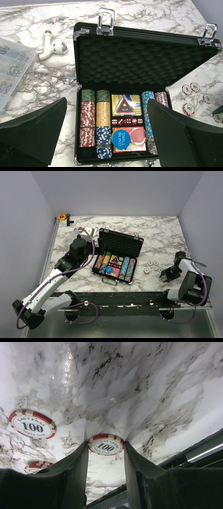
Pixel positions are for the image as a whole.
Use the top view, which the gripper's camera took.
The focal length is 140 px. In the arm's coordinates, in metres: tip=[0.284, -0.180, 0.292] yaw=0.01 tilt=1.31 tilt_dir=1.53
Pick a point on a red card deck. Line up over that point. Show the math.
Red card deck: pixel (134, 147)
Spot straight below the gripper: (92, 128)
Error right in the image: about 0.118 m
Error up in the image: about -0.048 m
Image right, in the arm's axes = (cos(yaw), sin(yaw)) = (cos(0.01), sin(0.01)) = (1.000, 0.010)
Image up, in the arm's axes = (-sin(yaw), cos(yaw)) = (-0.010, 1.000)
Move = error right * image right + error up * image up = 0.118 * (1.000, 0.010) + (-0.048) * (-0.010, 1.000) = (0.118, -0.047) m
New position = tip + move = (0.284, -0.180) + (0.118, -0.047) = (0.402, -0.227) m
Length of the move = sqrt(0.118^2 + (-0.047)^2) = 0.127 m
Lined up before moving (within 0.02 m)? 0.127 >= 0.02, so no
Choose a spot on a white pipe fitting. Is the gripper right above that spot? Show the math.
White pipe fitting: pixel (52, 50)
Spot straight below the gripper: (92, 128)
Error right in the image: about -0.144 m
Error up in the image: about 0.242 m
Image right, in the arm's axes = (cos(yaw), sin(yaw)) = (cos(0.01), sin(0.01)) = (1.000, 0.010)
Image up, in the arm's axes = (-sin(yaw), cos(yaw)) = (-0.010, 1.000)
Move = error right * image right + error up * image up = -0.144 * (1.000, 0.010) + 0.242 * (-0.010, 1.000) = (-0.146, 0.241) m
New position = tip + move = (0.284, -0.180) + (-0.146, 0.241) = (0.138, 0.061) m
Length of the move = sqrt((-0.146)^2 + 0.241^2) = 0.282 m
Lined up (within 0.02 m)? 0.282 >= 0.02, so no
